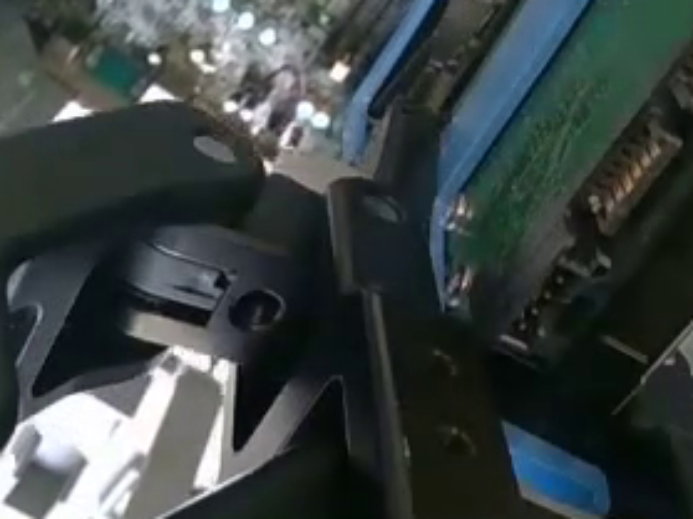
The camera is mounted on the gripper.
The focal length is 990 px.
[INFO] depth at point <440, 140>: 14.0 centimeters
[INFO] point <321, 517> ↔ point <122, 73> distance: 43.7 centimeters
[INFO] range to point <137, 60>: 48.8 centimeters
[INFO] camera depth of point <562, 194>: 10.9 centimeters
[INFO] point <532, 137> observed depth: 12.0 centimeters
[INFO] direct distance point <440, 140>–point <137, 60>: 37.5 centimeters
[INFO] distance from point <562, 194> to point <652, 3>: 2.3 centimeters
